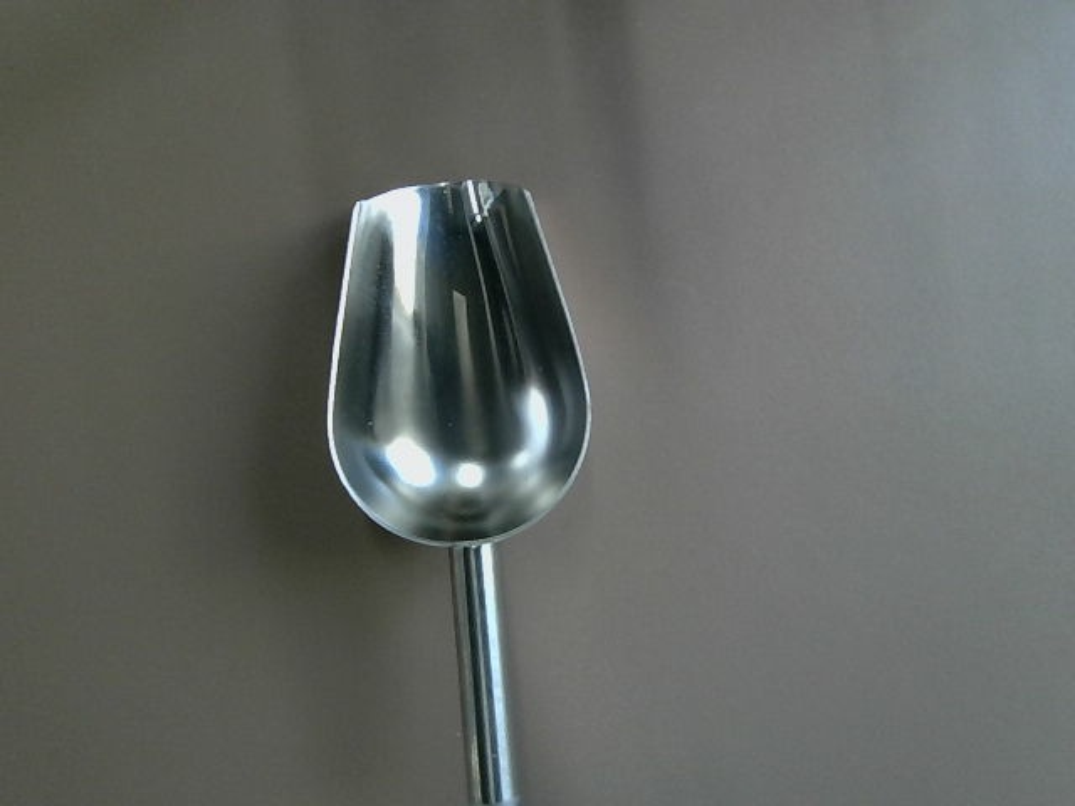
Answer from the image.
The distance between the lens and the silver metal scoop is 31 cm.
